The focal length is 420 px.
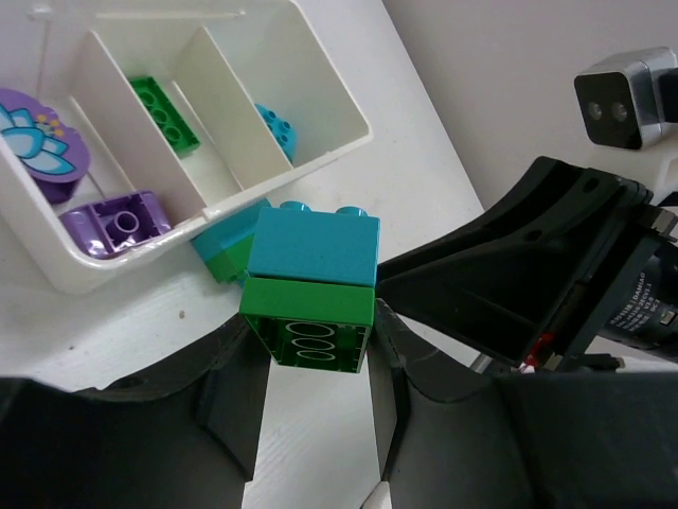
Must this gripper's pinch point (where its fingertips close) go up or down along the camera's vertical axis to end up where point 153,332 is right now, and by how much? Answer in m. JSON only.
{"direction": "down", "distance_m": 0.032}

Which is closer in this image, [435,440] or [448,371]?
[435,440]

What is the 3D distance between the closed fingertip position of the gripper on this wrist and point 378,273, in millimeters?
77

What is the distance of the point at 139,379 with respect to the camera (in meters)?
0.076

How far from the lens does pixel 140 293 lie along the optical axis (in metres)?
0.279

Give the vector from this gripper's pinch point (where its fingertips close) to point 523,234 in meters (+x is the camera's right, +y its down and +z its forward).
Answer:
(0.093, -0.028, 0.047)

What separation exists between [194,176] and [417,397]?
0.311 meters

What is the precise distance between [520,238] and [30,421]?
7.77 inches

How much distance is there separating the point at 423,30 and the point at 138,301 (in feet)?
2.247

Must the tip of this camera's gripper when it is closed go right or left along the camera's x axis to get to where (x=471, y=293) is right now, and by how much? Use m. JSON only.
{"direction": "right", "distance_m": 0.071}

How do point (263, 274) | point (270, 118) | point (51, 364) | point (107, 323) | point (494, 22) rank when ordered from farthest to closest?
point (494, 22)
point (270, 118)
point (107, 323)
point (51, 364)
point (263, 274)

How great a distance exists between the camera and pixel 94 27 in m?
0.241

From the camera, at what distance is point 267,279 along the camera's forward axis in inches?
4.08

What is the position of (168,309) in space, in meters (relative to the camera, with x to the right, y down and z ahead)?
(-0.120, 0.034, 0.289)

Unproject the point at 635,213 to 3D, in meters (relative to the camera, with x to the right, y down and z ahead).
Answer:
(0.131, -0.021, 0.183)

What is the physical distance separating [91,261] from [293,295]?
0.124 metres

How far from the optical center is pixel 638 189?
184mm

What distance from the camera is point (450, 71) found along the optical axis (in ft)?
2.358

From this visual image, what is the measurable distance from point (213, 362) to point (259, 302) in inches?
0.77

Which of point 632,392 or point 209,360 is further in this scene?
point 209,360

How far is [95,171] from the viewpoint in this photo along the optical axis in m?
0.280

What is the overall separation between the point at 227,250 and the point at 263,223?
7.84 inches

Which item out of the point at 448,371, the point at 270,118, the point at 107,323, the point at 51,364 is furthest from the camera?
the point at 270,118

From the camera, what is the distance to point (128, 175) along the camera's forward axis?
288mm

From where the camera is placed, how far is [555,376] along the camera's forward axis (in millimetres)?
34

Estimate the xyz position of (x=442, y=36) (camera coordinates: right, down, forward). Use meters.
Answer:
(0.175, -0.387, 0.711)

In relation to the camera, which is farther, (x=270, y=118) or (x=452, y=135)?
(x=452, y=135)
